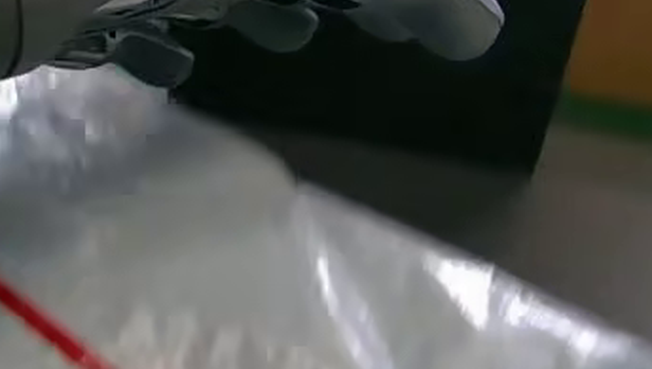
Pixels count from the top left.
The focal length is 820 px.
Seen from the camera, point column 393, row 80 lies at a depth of 0.309 m.
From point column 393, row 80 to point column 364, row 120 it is 0.020 m.
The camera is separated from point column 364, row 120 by 0.320 m.
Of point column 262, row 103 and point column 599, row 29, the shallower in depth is point column 262, row 103.
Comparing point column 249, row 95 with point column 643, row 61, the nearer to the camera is point column 249, row 95.
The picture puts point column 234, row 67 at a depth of 0.322 m.
